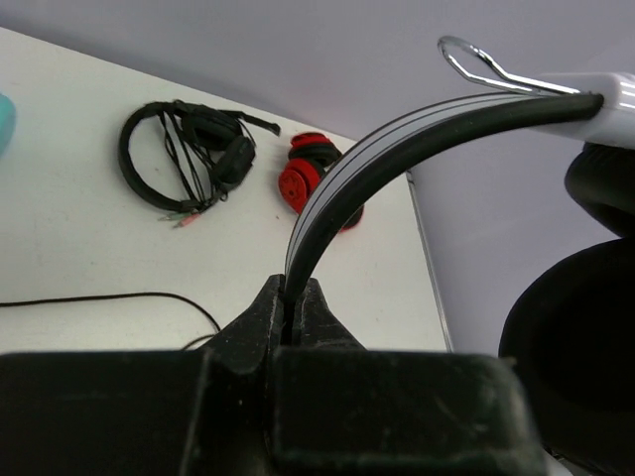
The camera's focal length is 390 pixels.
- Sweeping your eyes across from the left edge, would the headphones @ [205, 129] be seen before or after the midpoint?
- Before
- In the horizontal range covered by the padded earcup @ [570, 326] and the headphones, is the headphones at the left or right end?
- Left
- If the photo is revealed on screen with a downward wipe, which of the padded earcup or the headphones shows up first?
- The headphones
